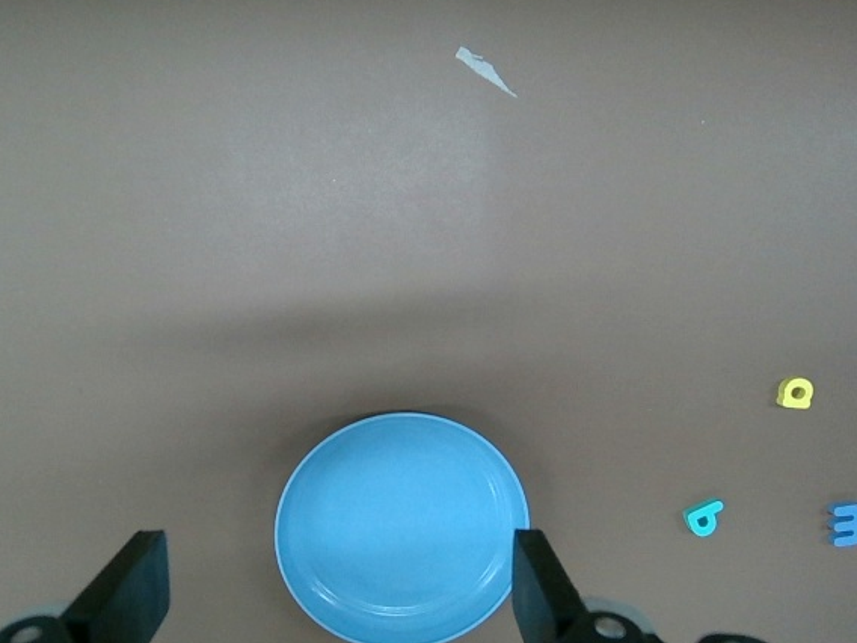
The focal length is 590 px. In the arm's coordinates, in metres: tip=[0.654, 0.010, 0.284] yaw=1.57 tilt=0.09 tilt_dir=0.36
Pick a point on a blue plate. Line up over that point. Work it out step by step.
Blue plate: pixel (399, 515)
Going straight down, the gripper lands at: (353, 338)
Error right in the picture ≈ 0.033 m
Error up in the picture ≈ -0.144 m
Picture right, in the arm's axes = (cos(yaw), sin(yaw)) = (cos(1.57), sin(1.57)) = (0.001, 1.000)
Picture up, in the arm's axes = (-sin(yaw), cos(yaw)) = (-1.000, 0.001)
Move = error right × picture right + error up × picture up = 0.033 × (0.001, 1.000) + (-0.144) × (-1.000, 0.001) = (0.144, 0.033) m
New position = tip + move = (0.654, 0.010) + (0.144, 0.033) = (0.798, 0.043) m
Distance to move = √(0.144² + 0.033²) = 0.148 m
Lined up before moving (within 0.02 m)? 0.148 ≥ 0.02, so no
